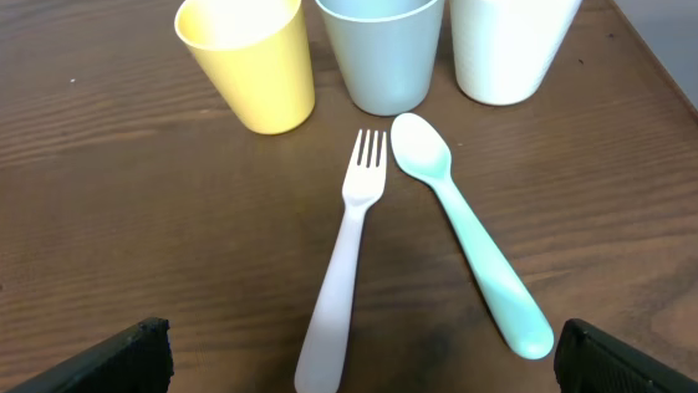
range to point [381, 230] (inches):
9.3
range to point [663, 113] (inches):
9.8
range to point [215, 322] (inches):
8.7
range to point [516, 203] (inches):
9.1
range to point [686, 168] (inches):
8.9
range to point [652, 325] (inches):
7.3
